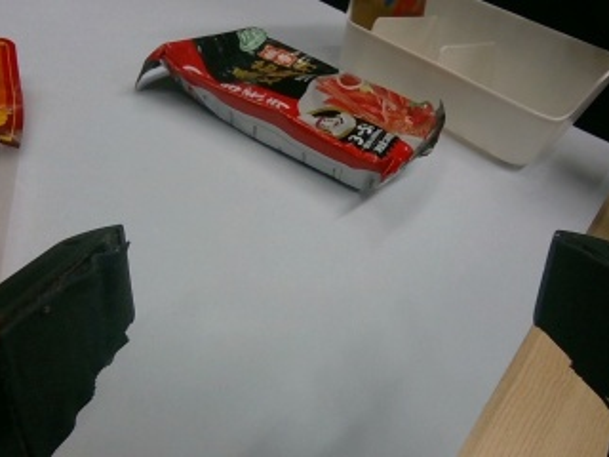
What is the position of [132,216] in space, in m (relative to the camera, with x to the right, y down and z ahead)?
(-0.087, -0.006, 0.205)

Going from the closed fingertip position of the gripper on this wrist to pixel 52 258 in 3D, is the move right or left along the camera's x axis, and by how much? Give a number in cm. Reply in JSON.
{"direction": "left", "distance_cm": 4.8}

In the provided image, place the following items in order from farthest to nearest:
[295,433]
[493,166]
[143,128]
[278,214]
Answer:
[493,166]
[143,128]
[278,214]
[295,433]

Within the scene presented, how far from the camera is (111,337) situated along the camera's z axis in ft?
0.240

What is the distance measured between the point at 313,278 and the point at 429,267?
0.074 m

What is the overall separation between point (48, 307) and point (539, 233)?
31.7 cm

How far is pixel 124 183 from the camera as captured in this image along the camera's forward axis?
0.222 m

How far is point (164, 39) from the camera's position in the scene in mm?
385

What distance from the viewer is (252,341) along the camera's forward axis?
6.74 inches

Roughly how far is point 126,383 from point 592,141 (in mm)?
544

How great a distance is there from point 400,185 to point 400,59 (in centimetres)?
14.8

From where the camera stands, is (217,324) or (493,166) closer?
(217,324)

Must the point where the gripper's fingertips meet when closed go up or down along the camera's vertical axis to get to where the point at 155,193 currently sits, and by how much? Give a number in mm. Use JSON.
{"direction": "up", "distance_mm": 27}

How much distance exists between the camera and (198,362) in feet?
0.518

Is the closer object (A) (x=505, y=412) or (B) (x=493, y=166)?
(A) (x=505, y=412)

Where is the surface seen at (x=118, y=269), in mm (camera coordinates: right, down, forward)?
(-33, 7, 73)

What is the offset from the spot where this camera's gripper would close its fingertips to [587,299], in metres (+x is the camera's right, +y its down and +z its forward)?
(0.044, 0.005, -0.038)

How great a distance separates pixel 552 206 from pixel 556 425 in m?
0.195

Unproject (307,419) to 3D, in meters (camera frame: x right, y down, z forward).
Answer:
(0.001, 0.071, 0.153)

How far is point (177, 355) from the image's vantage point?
158 mm

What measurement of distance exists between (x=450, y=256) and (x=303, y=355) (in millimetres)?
123

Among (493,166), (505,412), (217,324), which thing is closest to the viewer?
(217,324)

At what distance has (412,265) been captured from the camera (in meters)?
0.234

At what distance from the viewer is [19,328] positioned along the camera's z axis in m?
0.052

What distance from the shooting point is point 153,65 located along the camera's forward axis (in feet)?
0.949

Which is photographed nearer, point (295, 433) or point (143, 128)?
point (295, 433)

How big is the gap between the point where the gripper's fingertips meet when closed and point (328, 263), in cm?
10.5
